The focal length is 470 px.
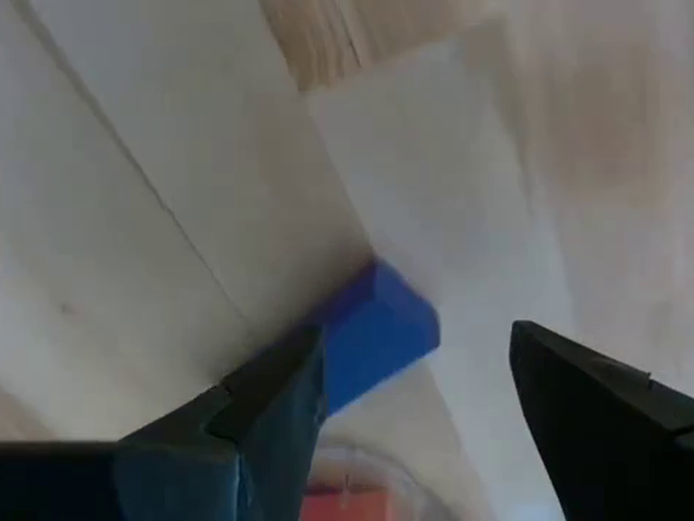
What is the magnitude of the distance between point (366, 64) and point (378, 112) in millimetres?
10

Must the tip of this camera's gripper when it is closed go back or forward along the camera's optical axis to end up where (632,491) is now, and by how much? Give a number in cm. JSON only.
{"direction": "back", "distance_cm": 4.6}

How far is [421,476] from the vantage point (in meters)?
0.173

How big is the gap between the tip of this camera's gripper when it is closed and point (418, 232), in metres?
0.028

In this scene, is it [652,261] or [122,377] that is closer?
[652,261]

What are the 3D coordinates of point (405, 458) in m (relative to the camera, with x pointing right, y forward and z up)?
(0.021, 0.168, -0.071)

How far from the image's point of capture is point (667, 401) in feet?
0.211

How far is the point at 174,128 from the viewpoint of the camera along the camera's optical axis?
11.1 cm

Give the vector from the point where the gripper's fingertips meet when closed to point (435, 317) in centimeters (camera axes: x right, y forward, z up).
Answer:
(0.6, 2.1, 0.3)

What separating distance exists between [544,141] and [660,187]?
31mm

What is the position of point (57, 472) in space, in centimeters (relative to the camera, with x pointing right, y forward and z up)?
(-2.2, 3.8, -1.6)

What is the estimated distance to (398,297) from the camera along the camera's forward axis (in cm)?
12.1

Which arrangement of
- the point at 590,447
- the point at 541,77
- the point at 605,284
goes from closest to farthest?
the point at 590,447 < the point at 541,77 < the point at 605,284

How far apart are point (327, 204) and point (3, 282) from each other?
0.327ft

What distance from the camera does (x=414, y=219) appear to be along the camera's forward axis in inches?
4.57

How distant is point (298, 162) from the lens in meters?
0.112

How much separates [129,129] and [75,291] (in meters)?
0.056

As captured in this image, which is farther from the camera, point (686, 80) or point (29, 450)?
point (686, 80)

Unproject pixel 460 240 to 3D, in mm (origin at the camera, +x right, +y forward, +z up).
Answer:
(29, 118, 5)

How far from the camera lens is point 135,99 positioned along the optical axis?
108 mm

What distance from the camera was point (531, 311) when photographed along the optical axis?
0.127m

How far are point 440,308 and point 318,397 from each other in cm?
4.8

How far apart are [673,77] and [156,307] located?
0.142 meters

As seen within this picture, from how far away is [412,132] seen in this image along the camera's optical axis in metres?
0.105

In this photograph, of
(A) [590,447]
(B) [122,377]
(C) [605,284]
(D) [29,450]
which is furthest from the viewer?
(B) [122,377]

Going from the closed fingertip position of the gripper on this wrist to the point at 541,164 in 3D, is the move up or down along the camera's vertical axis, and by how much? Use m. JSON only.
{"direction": "up", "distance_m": 0.041}

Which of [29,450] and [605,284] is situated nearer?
[29,450]
